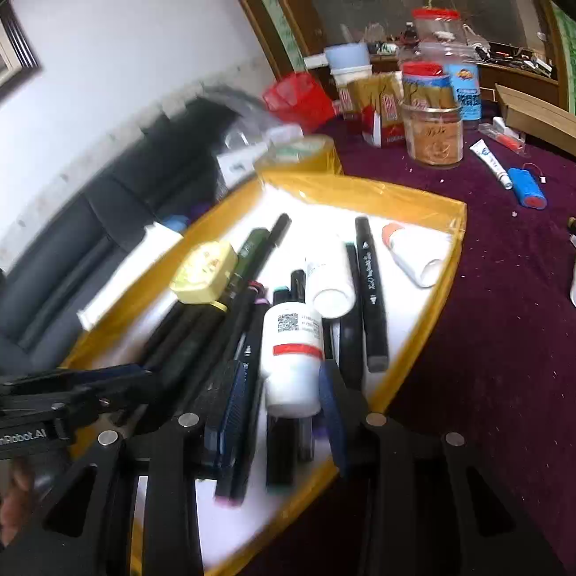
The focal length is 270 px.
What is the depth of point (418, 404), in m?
0.141
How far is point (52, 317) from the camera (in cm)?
80.3
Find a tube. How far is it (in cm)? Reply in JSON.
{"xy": [481, 150], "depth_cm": 25.2}
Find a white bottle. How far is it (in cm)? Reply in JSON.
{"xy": [292, 340], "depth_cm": 13.3}
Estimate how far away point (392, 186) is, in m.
0.202
